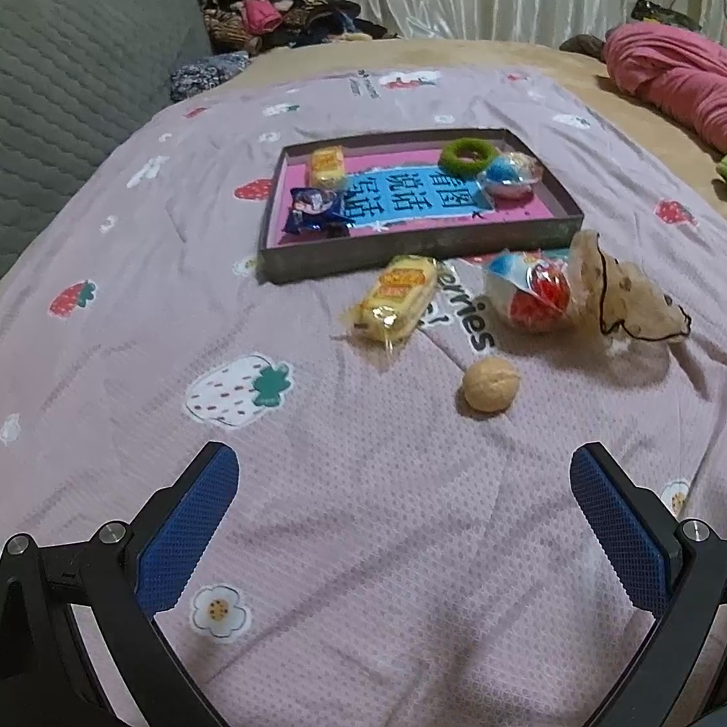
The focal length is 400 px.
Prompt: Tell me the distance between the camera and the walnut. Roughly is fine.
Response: 23 centimetres

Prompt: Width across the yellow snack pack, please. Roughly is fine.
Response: 4 centimetres

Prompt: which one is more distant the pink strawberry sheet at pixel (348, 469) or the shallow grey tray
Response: the shallow grey tray

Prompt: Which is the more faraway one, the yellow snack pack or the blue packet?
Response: the blue packet

